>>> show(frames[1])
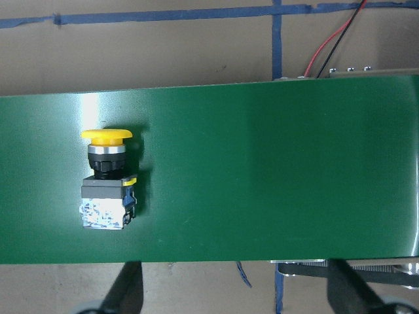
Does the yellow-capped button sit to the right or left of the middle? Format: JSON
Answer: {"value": "left"}
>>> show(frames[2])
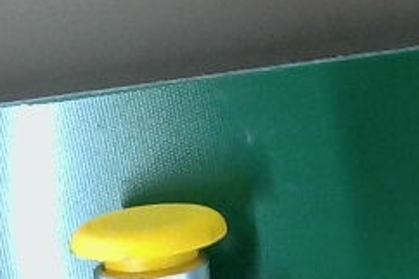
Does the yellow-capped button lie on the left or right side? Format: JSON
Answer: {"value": "left"}
